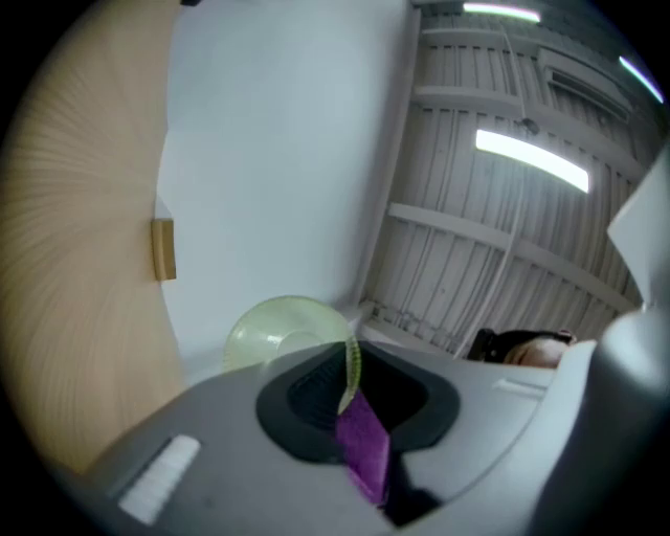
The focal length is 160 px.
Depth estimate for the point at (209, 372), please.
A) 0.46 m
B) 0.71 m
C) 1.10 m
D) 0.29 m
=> B)
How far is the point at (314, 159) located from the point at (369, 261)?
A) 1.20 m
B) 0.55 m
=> A)
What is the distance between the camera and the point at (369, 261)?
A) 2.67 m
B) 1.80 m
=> B)
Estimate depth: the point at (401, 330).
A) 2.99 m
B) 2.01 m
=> B)
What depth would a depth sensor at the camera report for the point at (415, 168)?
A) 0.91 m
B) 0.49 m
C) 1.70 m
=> C)
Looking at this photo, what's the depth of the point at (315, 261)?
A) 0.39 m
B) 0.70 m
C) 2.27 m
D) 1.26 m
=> D)
